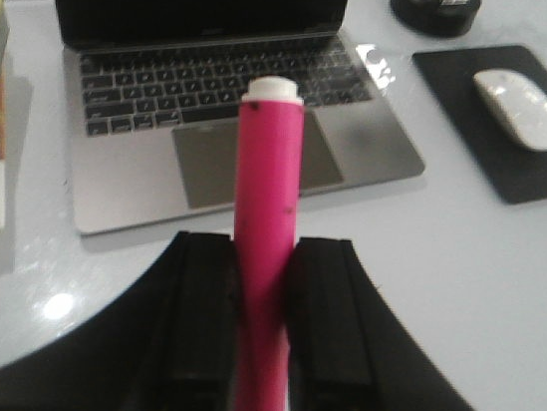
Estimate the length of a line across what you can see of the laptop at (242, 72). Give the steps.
Actual size: about 30.1 cm
Edge pixels: (66, 90), (361, 61)
Size in the image = sqrt((361 - 66)^2 + (90 - 61)^2) = 296 px
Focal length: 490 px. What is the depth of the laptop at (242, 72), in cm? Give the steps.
Depth = focal length * actual size / size in the image = 490 * 30.1 / 296 = 49.8 cm
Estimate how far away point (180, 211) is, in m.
0.384
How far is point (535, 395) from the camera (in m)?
0.343
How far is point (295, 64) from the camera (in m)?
0.514
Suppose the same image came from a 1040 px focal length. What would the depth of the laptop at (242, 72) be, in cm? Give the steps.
Depth = focal length * actual size / size in the image = 1040 * 30.1 / 296 = 105.8 cm
